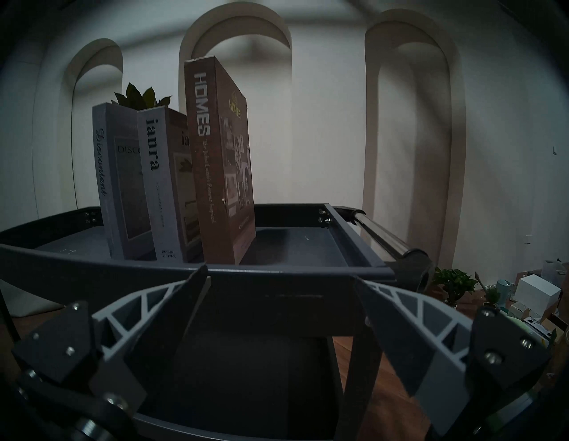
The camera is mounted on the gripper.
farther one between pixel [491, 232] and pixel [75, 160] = pixel [75, 160]
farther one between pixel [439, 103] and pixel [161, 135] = pixel [439, 103]
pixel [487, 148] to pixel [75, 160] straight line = 3.53 meters
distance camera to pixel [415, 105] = 1.51 meters
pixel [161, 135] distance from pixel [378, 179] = 1.66 meters
